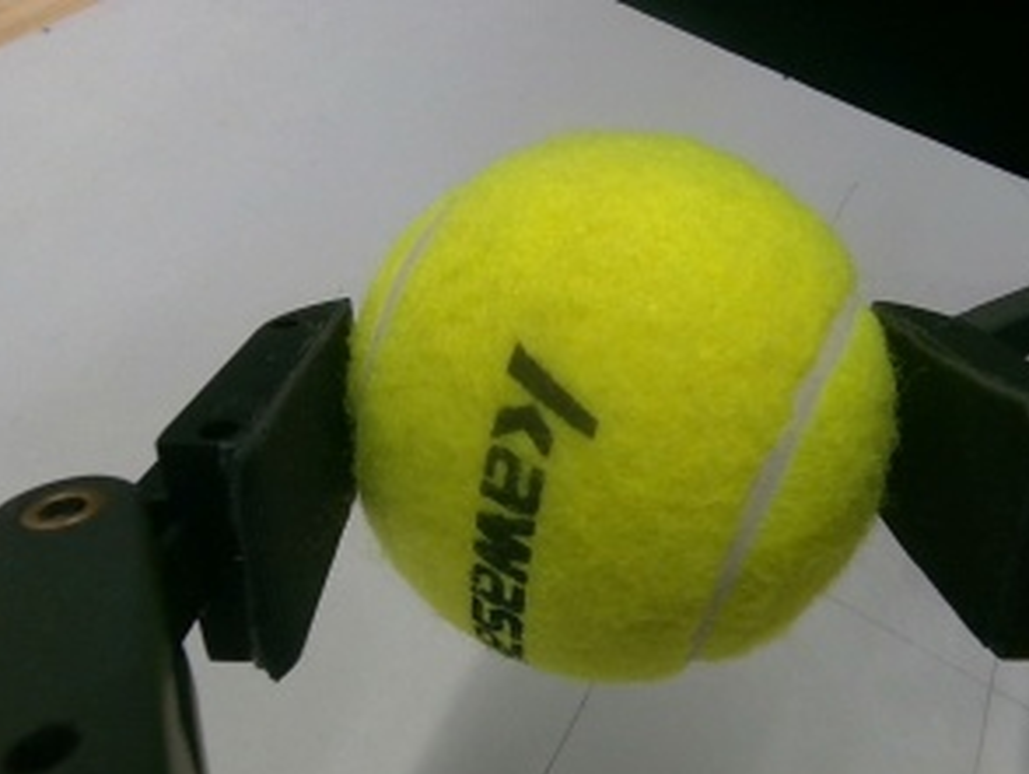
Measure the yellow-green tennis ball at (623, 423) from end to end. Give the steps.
Real size ~ 6.4 cm
Edge pixels: (623, 134), (623, 677)
Size in the image = 677 - 134 = 543 px
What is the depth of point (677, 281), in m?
0.077
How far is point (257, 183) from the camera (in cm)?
26.5
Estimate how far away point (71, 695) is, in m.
0.053
